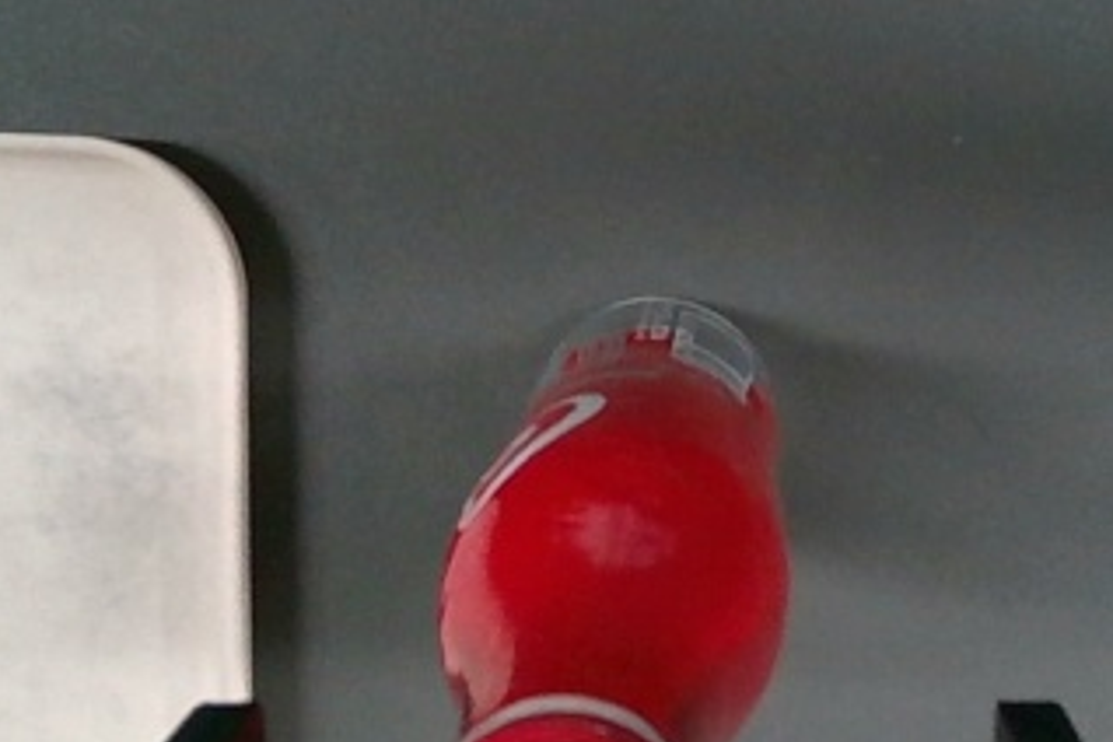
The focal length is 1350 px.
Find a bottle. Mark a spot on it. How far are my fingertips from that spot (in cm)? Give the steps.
Where the fingertips would meet: pixel (613, 738), depth ≈ 15.5 cm
Bottle: pixel (617, 579), depth ≈ 16.0 cm
Ahead = object depth - fingertip depth = 16.0 - 15.5 = 0.5 cm
Right of the fingertips ≈ 0.0 cm
Down from the fingertips ≈ -1.7 cm
Total distance = √(ahead² + right² + down²) = √(0.5² + 0.0² + (-1.7)²) = 1.8 cm
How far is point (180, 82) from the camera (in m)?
0.287
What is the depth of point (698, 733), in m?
0.150
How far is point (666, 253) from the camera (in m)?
0.293
